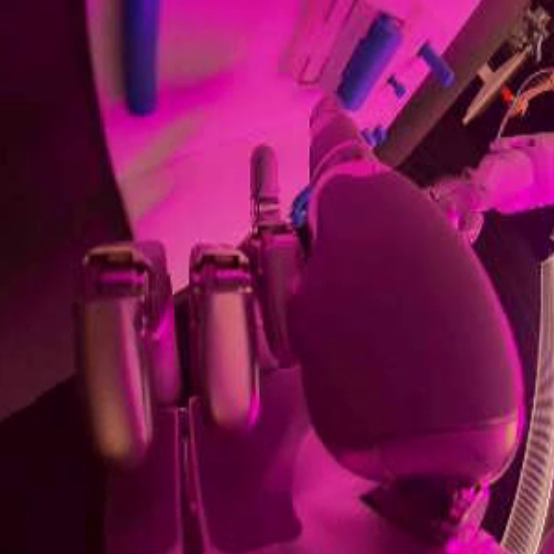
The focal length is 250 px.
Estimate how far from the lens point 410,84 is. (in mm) 254
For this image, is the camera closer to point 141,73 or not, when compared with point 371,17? yes
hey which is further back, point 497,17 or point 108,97 point 497,17
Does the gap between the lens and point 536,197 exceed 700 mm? no
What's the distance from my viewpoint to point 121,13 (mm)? 63
